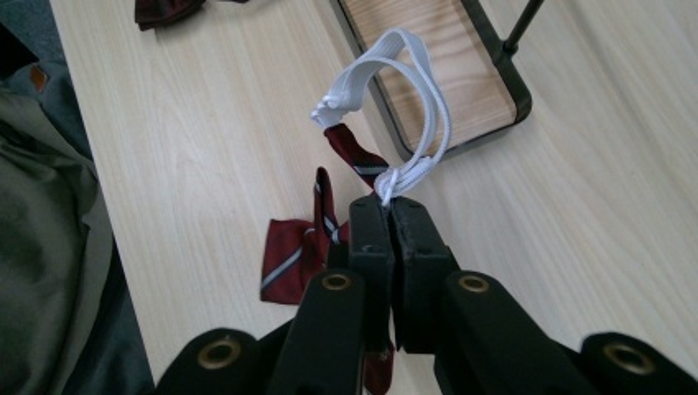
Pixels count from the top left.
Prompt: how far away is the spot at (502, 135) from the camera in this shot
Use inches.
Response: 11

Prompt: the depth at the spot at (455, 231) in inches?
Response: 11

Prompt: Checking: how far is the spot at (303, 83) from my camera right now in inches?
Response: 11

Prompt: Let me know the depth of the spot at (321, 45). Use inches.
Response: 12

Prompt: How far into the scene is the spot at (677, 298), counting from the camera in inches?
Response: 10

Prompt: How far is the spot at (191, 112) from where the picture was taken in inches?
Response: 11

